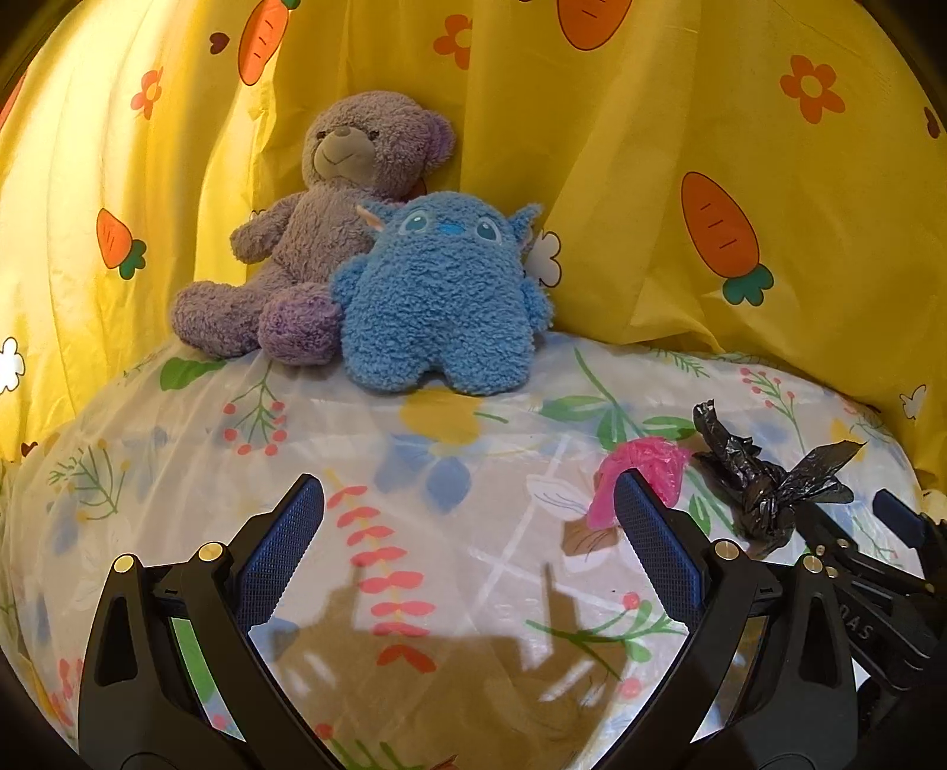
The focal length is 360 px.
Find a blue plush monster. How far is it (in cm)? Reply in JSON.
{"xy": [442, 295], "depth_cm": 28.0}
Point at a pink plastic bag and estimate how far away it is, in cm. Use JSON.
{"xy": [659, 458], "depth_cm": 18.5}
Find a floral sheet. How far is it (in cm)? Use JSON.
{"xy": [455, 618], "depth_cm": 15.6}
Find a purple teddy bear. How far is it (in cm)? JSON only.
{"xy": [373, 146], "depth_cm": 33.1}
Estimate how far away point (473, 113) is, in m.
0.294
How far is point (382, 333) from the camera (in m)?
0.277
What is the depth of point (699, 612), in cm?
5.3
